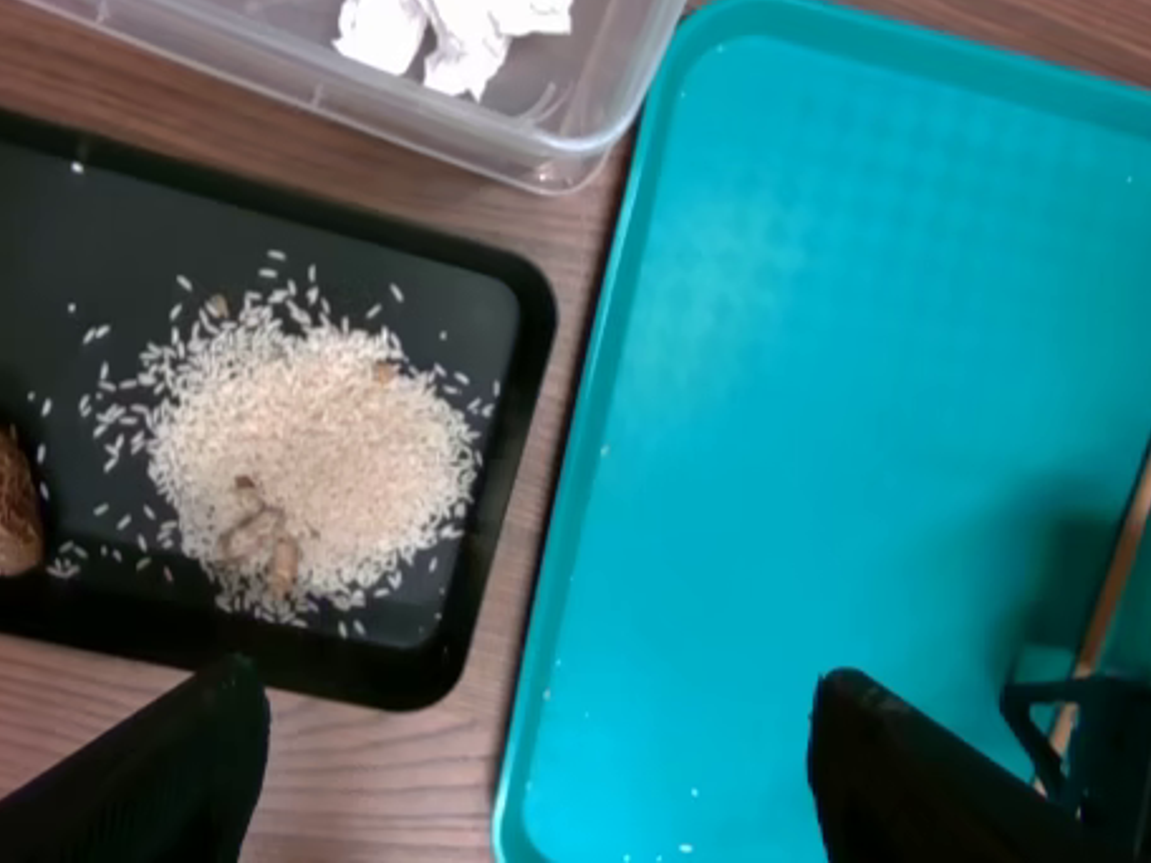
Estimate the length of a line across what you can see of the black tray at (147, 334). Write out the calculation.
True size ≈ 19.8 cm
Endpoints: (84, 647), (182, 162)
Size in pixels = sqrt((182 - 84)^2 + (647 - 162)^2) = 495 px
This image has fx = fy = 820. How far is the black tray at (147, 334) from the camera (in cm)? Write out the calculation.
Distance = focal length * true size / size in pixels = 820 * 19.8 / 495 = 32.8 cm
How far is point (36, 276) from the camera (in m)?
0.320
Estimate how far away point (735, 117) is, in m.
0.348
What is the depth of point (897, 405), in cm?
37.3
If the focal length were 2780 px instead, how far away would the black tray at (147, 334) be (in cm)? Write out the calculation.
Distance = focal length * true size / size in pixels = 2780 * 19.8 / 495 = 111.2 cm
